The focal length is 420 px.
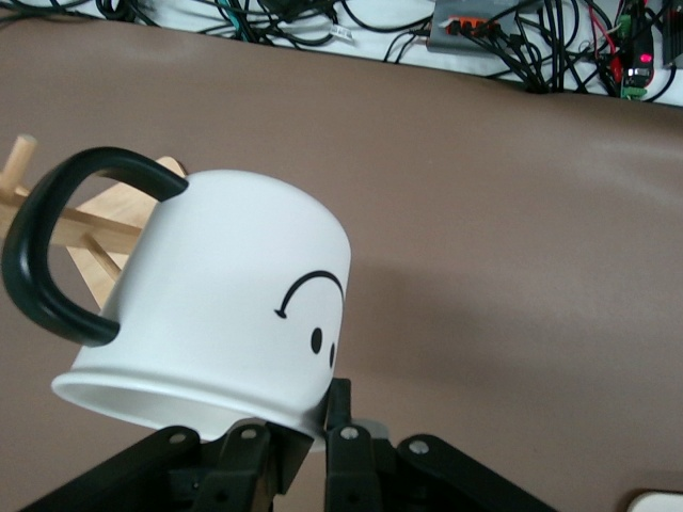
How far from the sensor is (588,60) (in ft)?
1.66

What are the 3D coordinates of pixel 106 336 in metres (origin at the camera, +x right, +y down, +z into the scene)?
(-0.067, 0.021, 0.116)

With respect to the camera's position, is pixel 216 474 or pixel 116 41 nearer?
pixel 216 474

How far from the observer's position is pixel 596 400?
1.577 feet

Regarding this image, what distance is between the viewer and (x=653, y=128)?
0.50 metres

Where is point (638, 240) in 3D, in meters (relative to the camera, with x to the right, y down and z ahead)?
(0.353, -0.024, 0.492)

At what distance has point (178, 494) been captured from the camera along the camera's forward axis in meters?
0.10

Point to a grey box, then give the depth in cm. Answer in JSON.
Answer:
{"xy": [445, 40], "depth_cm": 49.1}

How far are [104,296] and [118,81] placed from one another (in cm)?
26.1

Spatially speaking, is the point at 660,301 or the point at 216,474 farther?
the point at 660,301

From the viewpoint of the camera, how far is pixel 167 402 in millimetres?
167

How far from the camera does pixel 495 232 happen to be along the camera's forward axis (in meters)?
0.49

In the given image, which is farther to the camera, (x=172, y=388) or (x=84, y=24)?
(x=84, y=24)

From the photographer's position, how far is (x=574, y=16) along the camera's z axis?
0.51 meters

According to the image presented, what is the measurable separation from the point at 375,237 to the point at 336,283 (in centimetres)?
34.1

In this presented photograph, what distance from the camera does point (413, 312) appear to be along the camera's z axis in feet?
1.59

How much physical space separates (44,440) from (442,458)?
0.55 metres

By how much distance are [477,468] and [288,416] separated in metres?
0.06
